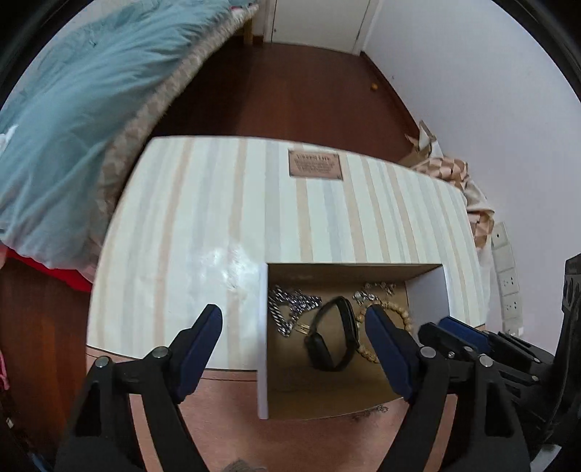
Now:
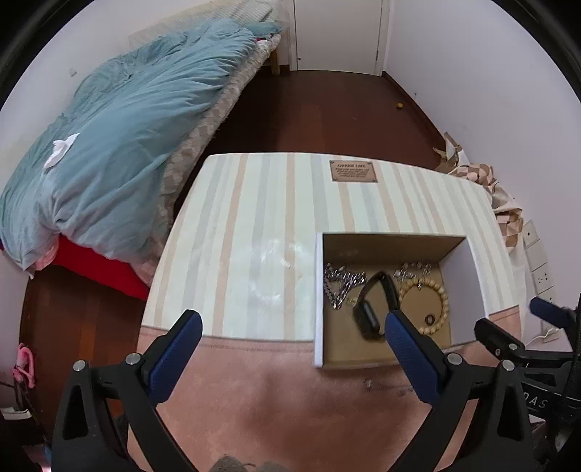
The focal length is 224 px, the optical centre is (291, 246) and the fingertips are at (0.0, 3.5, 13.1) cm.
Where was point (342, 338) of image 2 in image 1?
[291, 368]
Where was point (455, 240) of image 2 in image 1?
[428, 267]
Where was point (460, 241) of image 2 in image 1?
[433, 268]
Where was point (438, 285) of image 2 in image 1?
[402, 308]
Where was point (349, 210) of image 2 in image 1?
[307, 215]
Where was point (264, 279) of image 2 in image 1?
[204, 298]
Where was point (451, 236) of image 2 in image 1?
[425, 263]
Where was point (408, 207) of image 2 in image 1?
[376, 213]
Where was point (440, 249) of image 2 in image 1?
[409, 272]
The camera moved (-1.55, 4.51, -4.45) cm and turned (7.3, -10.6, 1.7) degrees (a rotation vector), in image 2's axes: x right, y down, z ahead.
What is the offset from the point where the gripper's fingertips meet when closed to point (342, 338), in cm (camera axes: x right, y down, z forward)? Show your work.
Same point in image 1: (291, 368)
Lens distortion: too large to triangulate
Depth by eye ≈ 22.4 cm
Right of the camera ≈ 5.5 cm
Down from the camera ≈ 10.0 cm
From the fingertips = (right, down, depth) - fingertips = (5.5, 10.0, 22.4) - (0.0, 3.5, 13.1) = (5.5, 6.5, 9.3) cm
Between the fingers? no
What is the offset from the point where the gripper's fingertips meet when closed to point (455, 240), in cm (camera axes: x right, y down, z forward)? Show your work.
Same point in image 1: (428, 267)
Lens distortion: too large to triangulate
Depth by eye ≈ 20.7 cm
Right of the camera ≈ 18.8 cm
Down from the camera ≈ -0.6 cm
From the fingertips = (right, down, depth) - fingertips = (18.8, -0.6, 20.7) - (0.0, 3.5, 13.1) = (18.8, -4.1, 7.6) cm
Between the fingers? no
